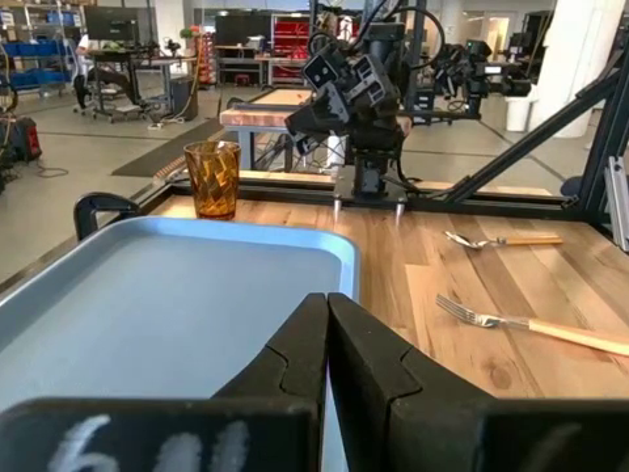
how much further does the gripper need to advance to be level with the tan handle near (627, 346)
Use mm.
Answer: Close to 241 mm.
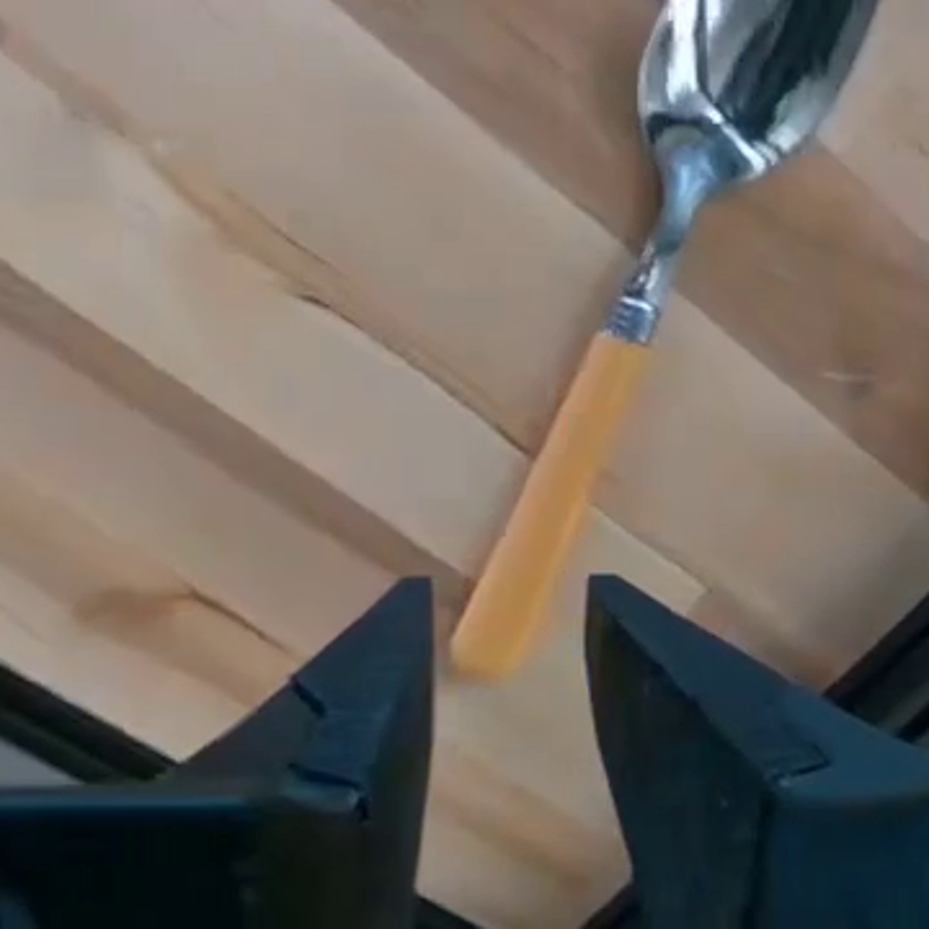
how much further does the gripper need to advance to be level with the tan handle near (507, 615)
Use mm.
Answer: Close to 95 mm.
